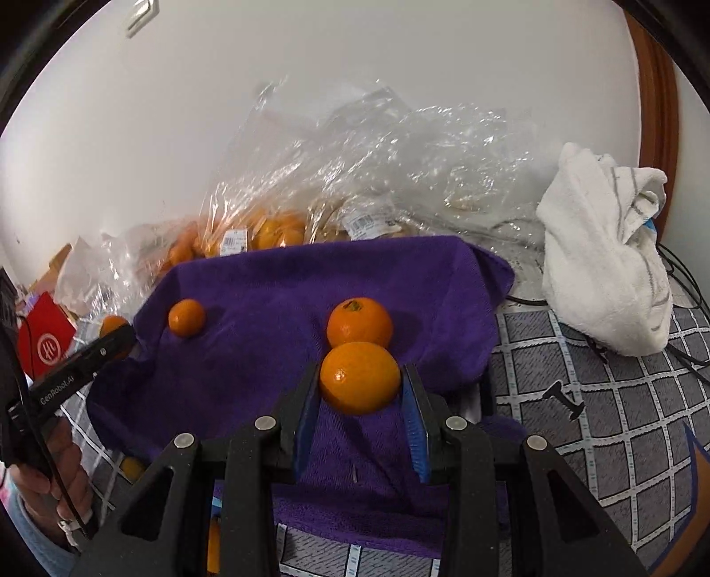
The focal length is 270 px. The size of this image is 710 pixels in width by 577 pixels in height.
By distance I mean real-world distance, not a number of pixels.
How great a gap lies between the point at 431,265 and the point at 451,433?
159 mm

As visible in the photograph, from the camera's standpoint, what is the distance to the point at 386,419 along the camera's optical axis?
0.146m

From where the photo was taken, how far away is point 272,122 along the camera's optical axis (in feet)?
0.947

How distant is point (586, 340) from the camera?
153 mm

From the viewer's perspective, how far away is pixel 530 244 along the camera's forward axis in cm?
23.7

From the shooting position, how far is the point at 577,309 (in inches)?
5.56

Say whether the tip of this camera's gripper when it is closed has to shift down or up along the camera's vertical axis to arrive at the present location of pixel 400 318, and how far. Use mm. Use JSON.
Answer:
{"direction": "up", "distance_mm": 24}

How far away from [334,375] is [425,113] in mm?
273

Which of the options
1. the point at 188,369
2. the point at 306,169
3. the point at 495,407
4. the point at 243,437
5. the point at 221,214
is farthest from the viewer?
the point at 221,214

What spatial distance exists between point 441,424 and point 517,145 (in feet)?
0.969

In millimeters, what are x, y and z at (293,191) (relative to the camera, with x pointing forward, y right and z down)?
(323, -87, -142)

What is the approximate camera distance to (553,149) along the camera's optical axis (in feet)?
0.865

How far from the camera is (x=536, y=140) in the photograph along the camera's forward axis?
26.5 centimetres

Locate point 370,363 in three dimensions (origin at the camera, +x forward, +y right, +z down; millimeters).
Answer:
(107, 4, 24)

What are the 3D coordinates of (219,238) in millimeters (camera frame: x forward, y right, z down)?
(337, -196, -89)

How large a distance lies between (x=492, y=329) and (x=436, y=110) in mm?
230

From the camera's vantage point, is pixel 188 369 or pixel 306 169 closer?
pixel 188 369

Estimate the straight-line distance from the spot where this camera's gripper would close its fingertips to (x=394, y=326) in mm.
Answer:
77

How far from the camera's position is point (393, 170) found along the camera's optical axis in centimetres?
27.6

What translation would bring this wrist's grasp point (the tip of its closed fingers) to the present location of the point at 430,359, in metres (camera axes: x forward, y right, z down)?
(0.034, 0.042, -0.001)

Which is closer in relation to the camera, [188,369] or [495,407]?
[495,407]

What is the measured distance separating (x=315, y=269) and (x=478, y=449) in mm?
209

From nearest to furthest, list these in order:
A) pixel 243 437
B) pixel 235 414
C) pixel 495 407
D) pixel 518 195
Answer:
pixel 243 437 → pixel 495 407 → pixel 235 414 → pixel 518 195

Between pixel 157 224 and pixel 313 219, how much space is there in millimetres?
291

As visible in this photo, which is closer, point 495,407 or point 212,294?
point 495,407

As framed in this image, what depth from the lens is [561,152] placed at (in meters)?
0.259

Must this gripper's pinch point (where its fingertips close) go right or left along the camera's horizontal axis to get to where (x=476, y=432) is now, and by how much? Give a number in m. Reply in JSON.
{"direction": "right", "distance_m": 0.033}
